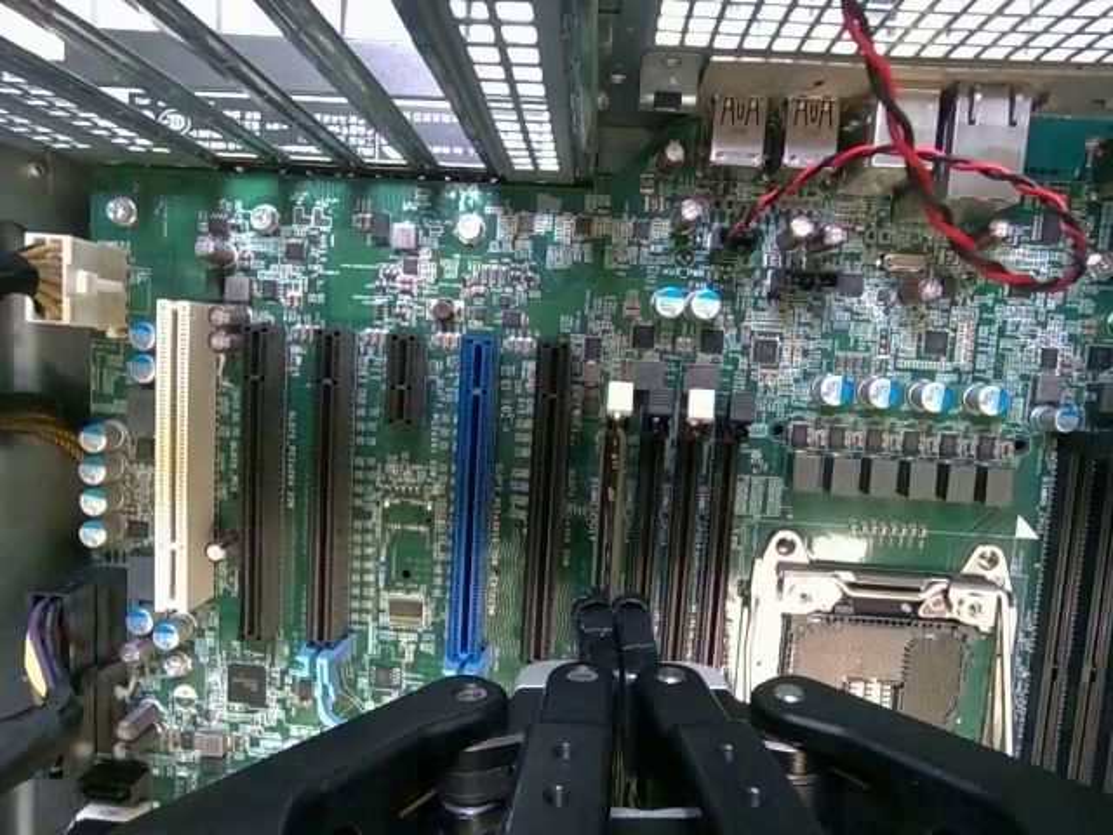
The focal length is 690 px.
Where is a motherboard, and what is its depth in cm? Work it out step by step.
Pixel: (426, 409)
Endpoints: (89, 481), (1084, 422)
Span in the image = sqrt((1084 - 89)^2 + (481 - 422)^2) = 997 px
Actual span: about 27.1 cm
Depth = focal length * actual span / span in the image = 690 * 27.1 / 997 = 18.8 cm
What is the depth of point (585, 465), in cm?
19.2
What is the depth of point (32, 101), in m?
0.144
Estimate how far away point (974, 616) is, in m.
0.185
